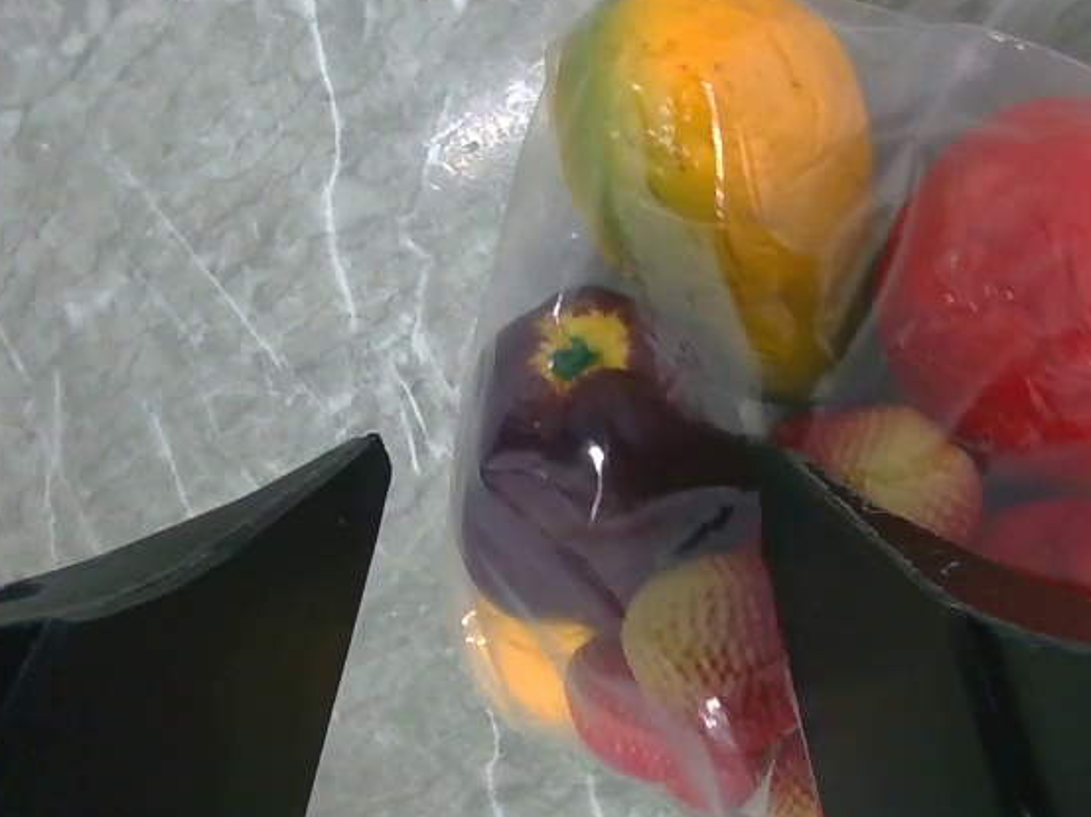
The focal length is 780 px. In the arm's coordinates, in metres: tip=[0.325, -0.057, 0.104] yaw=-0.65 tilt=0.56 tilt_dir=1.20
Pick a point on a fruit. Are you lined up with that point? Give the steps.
Fruit: at (711, 113)
Going straight down, the gripper lands at: (570, 461)
Offset right in the picture ≈ 0.023 m
Offset up in the picture ≈ 0.064 m
Picture right, in the arm's axes = (cos(yaw), sin(yaw)) = (cos(-0.65), sin(-0.65)) = (0.796, -0.605)
Picture up, in the arm's axes = (-sin(yaw), cos(yaw)) = (0.605, 0.796)
Move = offset right × picture right + offset up × picture up = 0.023 × (0.796, -0.605) + 0.064 × (0.605, 0.796) = (0.057, 0.037) m
Goal = tip + move = (0.325, -0.057) + (0.057, 0.037) = (0.382, -0.020) m
Distance to move = √(0.057² + 0.037²) = 0.068 m
Lined up (within 0.02 m)? 0.068 ≥ 0.02, so no
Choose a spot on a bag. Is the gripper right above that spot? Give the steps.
Bag: at (1030, 326)
Going straight down, the gripper lands at: (570, 461)
Offset right in the picture ≈ 0.082 m
Offset up in the picture ≈ 0.030 m
Picture right, in the arm's axes = (cos(yaw), sin(yaw)) = (cos(-0.65), sin(-0.65)) = (0.796, -0.605)
Picture up, in the arm's axes = (-sin(yaw), cos(yaw)) = (0.605, 0.796)
Move = offset right × picture right + offset up × picture up = 0.082 × (0.796, -0.605) + 0.030 × (0.605, 0.796) = (0.083, -0.026) m
Goal = tip + move = (0.325, -0.057) + (0.083, -0.026) = (0.408, -0.083) m
Distance to move = √(0.083² + (-0.026)²) = 0.087 m
Lined up (within 0.02 m)? 0.087 ≥ 0.02, so no
